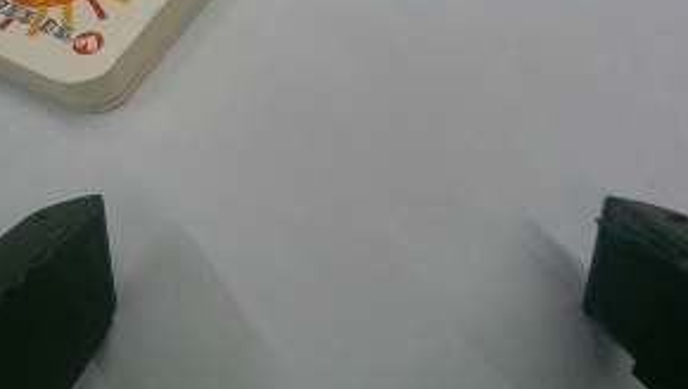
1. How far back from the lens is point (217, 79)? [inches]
Approximately 4.7in.
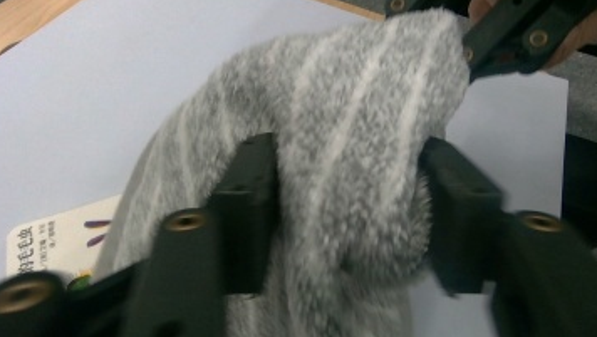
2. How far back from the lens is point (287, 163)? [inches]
Approximately 4.5in.
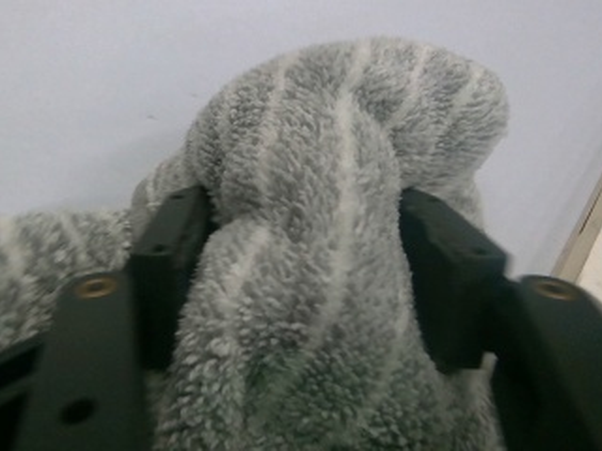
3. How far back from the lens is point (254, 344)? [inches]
Approximately 2.8in.
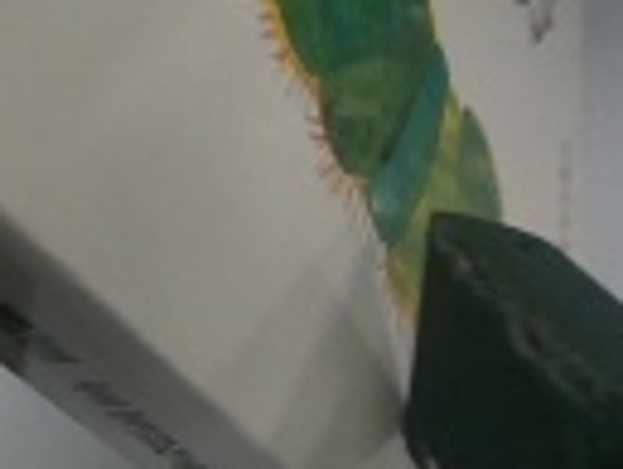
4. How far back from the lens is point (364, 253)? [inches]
Approximately 4.3in.
